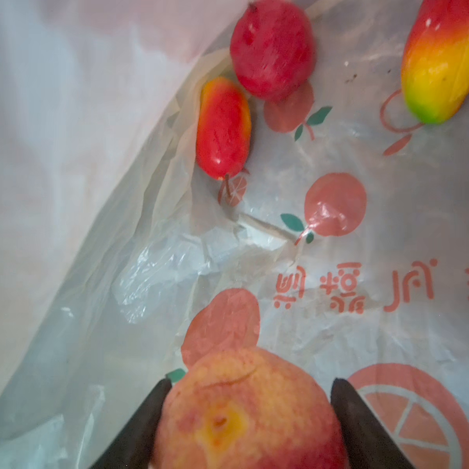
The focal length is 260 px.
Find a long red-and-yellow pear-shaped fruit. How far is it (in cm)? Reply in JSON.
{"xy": [458, 33], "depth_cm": 13.4}
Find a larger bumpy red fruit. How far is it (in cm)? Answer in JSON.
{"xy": [272, 44], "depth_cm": 18.1}
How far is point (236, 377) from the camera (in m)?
0.073
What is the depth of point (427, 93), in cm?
15.0
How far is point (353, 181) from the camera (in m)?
0.190
